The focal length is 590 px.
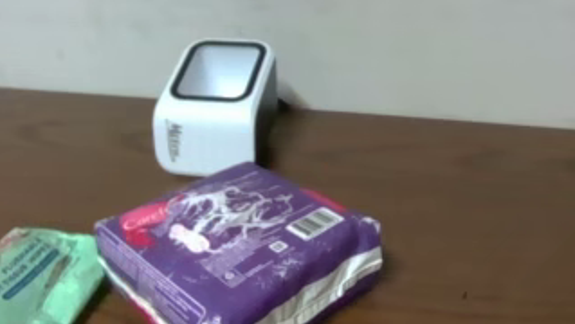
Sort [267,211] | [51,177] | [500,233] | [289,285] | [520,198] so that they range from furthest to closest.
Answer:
1. [51,177]
2. [520,198]
3. [500,233]
4. [267,211]
5. [289,285]

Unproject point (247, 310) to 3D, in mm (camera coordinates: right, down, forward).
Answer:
(-19, 73, 288)

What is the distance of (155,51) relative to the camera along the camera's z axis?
650mm

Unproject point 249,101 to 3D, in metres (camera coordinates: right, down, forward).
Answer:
(-0.029, -0.048, 0.481)

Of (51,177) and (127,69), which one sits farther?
(127,69)

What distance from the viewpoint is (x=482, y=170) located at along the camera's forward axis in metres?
0.50

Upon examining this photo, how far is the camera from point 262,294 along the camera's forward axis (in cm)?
29.5

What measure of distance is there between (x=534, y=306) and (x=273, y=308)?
166 mm

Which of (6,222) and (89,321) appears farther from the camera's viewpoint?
(6,222)

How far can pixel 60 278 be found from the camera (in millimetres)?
357

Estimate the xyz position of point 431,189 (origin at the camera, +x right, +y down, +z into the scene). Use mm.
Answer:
(120, 23, 474)

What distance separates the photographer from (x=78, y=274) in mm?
361

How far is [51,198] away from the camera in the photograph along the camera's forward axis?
49.3 cm

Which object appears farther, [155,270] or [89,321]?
[89,321]

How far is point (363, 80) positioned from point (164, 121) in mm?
213

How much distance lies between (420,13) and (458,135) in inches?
4.82

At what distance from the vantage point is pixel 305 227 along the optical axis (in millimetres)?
328

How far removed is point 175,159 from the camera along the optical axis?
50.5 centimetres

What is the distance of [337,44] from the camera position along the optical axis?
59.0 cm

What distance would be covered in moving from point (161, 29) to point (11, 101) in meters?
0.20

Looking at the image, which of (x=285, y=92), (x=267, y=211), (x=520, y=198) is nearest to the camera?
(x=267, y=211)

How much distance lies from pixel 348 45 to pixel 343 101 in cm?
6.0

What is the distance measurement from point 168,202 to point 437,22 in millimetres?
329
